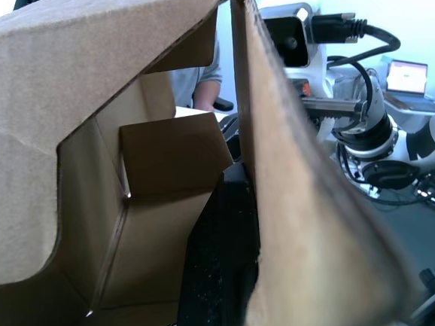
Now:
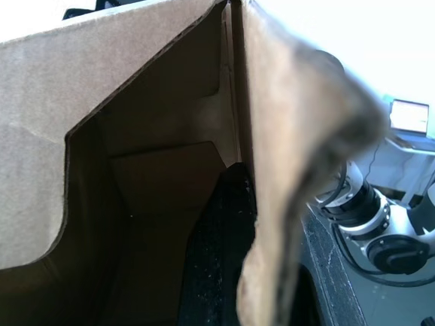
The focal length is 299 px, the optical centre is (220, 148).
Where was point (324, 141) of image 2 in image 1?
moved
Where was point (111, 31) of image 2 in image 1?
moved
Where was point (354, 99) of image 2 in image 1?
on the gripper
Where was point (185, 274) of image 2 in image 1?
on the gripper
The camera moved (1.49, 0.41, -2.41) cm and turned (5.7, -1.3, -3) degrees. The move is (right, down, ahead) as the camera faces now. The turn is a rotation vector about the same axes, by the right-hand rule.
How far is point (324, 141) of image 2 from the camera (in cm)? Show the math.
In image 1: it moved, so can't triangulate
Depth by eye ~ 5.2 cm
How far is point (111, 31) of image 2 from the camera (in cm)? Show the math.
In image 1: it moved, so can't triangulate
Depth by eye ~ 5.5 cm
